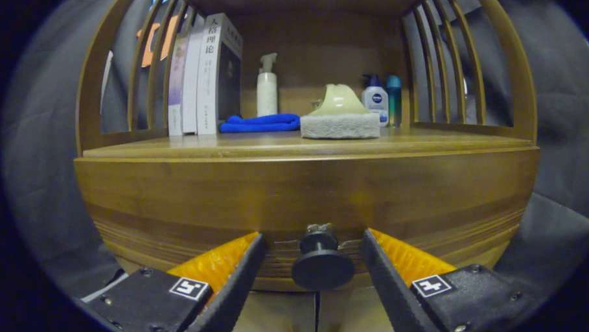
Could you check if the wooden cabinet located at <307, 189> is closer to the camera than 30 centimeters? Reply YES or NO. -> YES
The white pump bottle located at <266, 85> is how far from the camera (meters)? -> ~0.462 meters
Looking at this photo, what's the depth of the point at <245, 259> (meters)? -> ~0.112 meters
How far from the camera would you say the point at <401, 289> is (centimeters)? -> ~6.8 centimeters
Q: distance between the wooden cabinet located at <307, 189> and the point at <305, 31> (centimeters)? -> ~64.9 centimeters
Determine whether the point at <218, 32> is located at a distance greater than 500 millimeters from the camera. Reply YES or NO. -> NO
